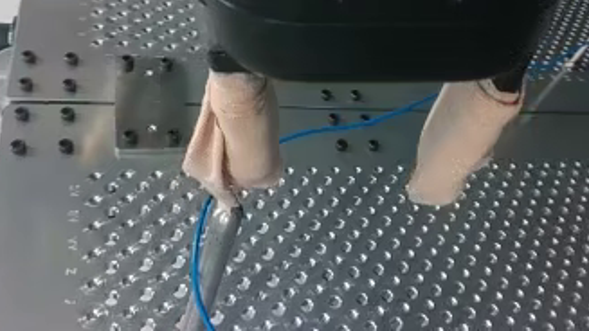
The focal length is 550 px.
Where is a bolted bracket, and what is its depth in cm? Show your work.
Location: (148, 110)
Edge pixels: (116, 106), (182, 106)
Size in pixels = 182 - 116 = 66 px
Actual size ~ 5.0 cm
Depth = focal length * actual size / size in pixels = 550 * 5.0 / 66 = 41.7 cm
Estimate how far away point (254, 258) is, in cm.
37.4
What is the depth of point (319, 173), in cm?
43.9
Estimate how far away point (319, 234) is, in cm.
40.1
